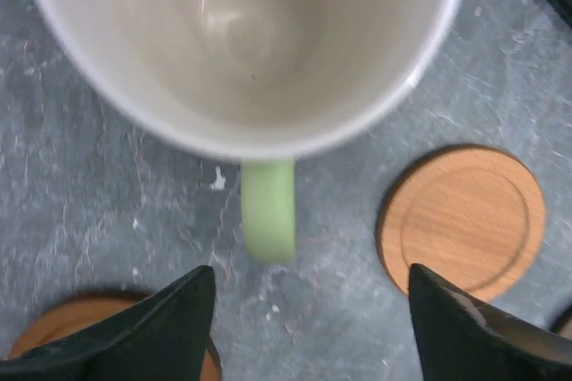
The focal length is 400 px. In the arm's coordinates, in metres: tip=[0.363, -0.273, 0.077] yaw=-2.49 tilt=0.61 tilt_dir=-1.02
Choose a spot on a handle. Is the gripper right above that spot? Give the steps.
Handle: pixel (266, 176)
Going straight down, the gripper lands at: (302, 229)
Gap right in the picture ≈ -0.012 m
Gap up in the picture ≈ 0.043 m
Picture right, in the arm's axes = (cos(yaw), sin(yaw)) = (cos(-2.49), sin(-2.49)) = (-0.795, -0.606)
Picture up, in the arm's axes = (-sin(yaw), cos(yaw)) = (0.606, -0.795)
Move = gap right × picture right + gap up × picture up = -0.012 × (-0.795, -0.606) + 0.043 × (0.606, -0.795) = (0.036, -0.027) m
Goal = tip + move = (0.363, -0.273) + (0.036, -0.027) = (0.399, -0.300) m
Distance to move = √(0.036² + (-0.027)²) = 0.045 m
Lined up (within 0.02 m)? 0.045 ≥ 0.02, so no
